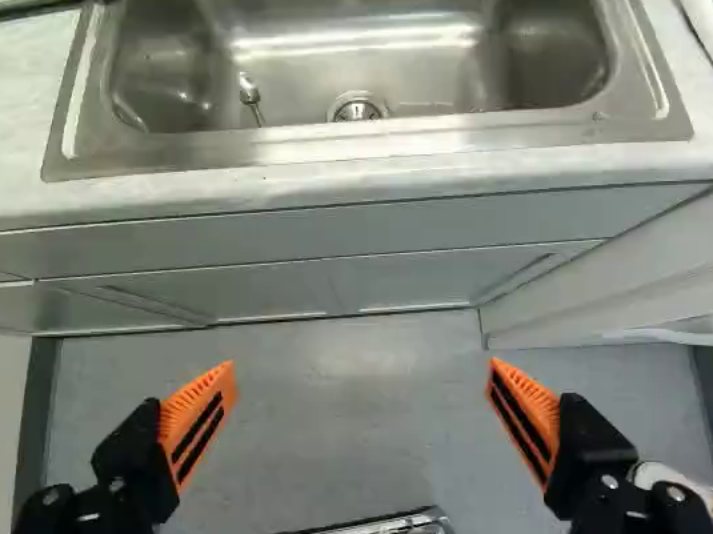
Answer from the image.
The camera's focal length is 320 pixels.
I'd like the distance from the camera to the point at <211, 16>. 54.2 cm.
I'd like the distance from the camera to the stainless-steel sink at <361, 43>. 60.2 cm.
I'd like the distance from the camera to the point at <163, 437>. 11.5 cm.
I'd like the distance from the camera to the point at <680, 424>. 99.9 cm.
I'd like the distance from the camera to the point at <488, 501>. 91.9 cm.
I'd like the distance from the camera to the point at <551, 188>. 32.8 cm.
